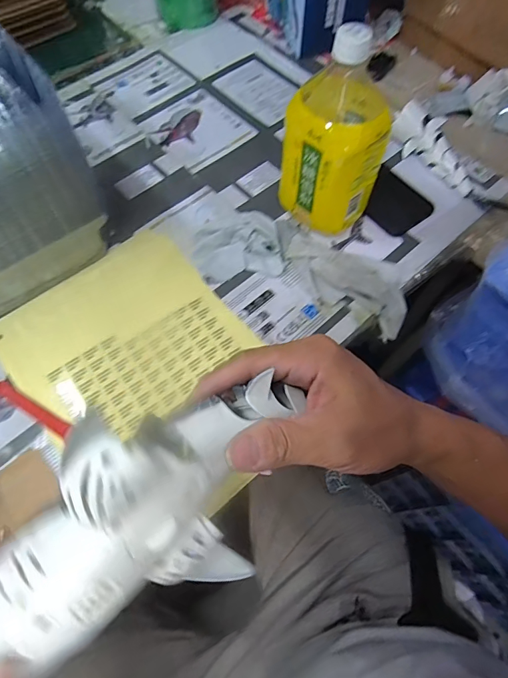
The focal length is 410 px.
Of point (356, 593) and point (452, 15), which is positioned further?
point (452, 15)

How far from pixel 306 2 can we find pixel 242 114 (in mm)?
186

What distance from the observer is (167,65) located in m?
0.644

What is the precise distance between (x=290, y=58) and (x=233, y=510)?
2.349 ft

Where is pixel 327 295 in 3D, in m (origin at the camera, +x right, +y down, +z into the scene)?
(0.082, -0.049, 0.457)

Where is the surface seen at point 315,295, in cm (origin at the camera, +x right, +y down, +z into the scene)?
(6.8, -4.8, 45.3)

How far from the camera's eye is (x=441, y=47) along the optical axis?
645 mm

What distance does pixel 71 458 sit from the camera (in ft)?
0.574

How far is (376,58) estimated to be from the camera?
0.666 m

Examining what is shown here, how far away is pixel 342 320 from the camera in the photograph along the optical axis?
0.452 metres

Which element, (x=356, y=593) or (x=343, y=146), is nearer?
(x=343, y=146)

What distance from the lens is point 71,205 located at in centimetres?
40.2

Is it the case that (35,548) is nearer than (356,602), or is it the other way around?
(35,548)

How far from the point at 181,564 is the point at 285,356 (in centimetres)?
12.1

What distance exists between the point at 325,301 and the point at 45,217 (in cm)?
29.8

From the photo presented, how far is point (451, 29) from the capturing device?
617 millimetres

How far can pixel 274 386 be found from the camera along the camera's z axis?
0.244m

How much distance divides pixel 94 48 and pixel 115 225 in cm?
37.7

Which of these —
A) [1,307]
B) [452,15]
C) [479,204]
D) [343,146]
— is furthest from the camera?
[452,15]

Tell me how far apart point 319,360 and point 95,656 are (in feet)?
1.565

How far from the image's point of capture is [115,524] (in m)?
0.179

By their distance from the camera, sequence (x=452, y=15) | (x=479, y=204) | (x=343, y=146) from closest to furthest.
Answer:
(x=343, y=146) → (x=479, y=204) → (x=452, y=15)

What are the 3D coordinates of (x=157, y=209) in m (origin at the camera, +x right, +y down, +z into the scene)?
(-0.122, -0.164, 0.520)
